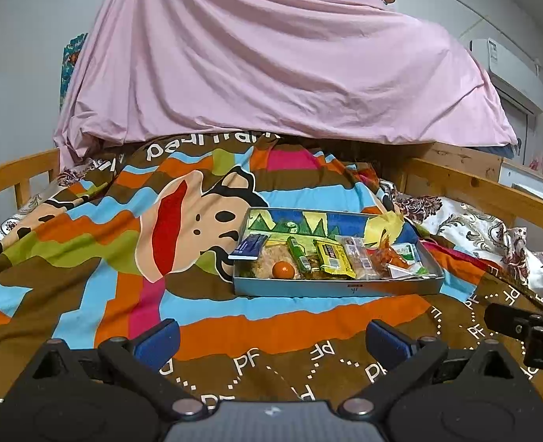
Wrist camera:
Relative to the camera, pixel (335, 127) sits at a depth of 81.1 cm.
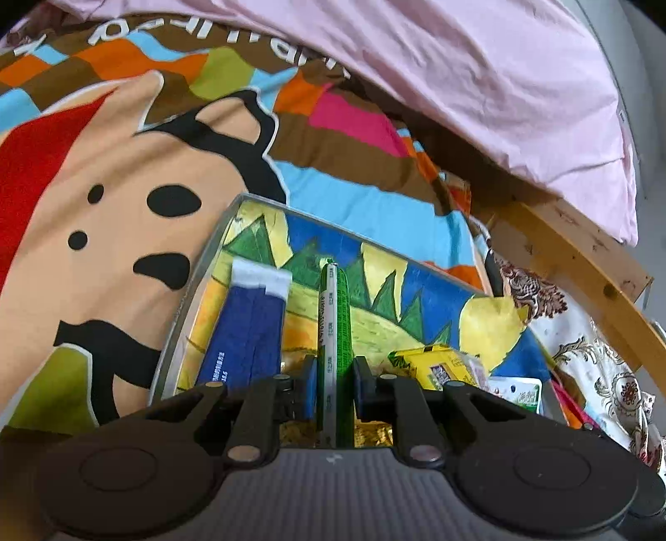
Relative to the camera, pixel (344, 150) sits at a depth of 32.8 cm.
